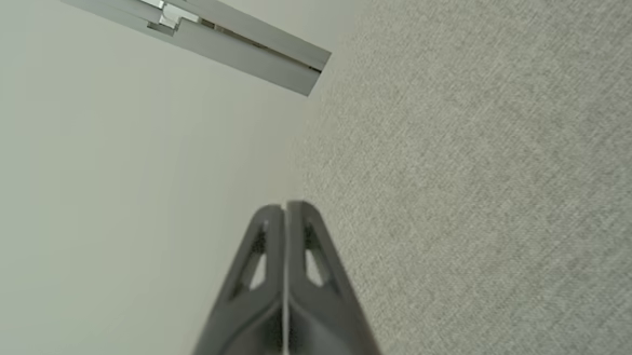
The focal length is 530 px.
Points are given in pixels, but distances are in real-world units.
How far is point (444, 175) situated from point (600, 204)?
7.5cm

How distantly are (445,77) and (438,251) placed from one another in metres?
0.087

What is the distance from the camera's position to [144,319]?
1029 mm

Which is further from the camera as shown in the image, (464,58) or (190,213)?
(190,213)

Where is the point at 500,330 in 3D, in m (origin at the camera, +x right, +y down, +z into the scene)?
(0.064, 0.054, 0.192)

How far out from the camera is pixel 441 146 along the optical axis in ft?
0.817

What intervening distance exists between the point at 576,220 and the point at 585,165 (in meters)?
0.019

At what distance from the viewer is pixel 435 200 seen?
241 mm

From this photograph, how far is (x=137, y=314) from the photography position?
101.9cm

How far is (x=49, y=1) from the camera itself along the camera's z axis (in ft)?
2.154

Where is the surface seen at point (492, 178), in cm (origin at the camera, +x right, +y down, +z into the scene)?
(6.9, 0.0, 21.6)

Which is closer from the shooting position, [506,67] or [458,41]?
[506,67]

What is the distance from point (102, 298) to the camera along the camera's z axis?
0.979 meters

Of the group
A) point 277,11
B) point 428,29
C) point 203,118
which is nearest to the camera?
point 428,29

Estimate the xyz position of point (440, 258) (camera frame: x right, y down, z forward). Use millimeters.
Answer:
(51, 34, 228)

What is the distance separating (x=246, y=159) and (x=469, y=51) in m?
0.616

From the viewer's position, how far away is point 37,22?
668mm

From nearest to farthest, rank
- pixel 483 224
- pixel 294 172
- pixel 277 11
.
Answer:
pixel 483 224, pixel 294 172, pixel 277 11

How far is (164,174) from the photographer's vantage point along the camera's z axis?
2.747ft

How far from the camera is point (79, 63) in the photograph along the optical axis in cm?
70.8

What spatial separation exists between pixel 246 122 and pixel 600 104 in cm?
65.4

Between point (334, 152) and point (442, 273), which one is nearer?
point (442, 273)

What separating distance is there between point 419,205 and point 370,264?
0.042m
